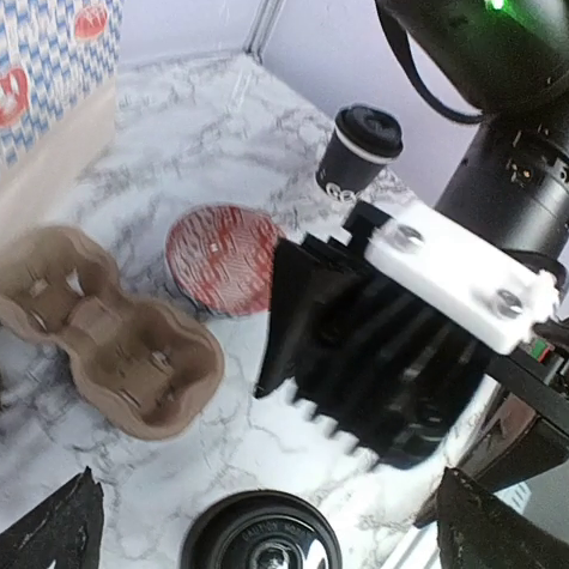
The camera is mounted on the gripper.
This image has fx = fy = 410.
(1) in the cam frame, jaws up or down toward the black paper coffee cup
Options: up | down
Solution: up
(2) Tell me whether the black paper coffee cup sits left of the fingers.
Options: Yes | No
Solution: No
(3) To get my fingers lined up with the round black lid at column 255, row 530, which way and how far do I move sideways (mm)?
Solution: 6 mm to the left
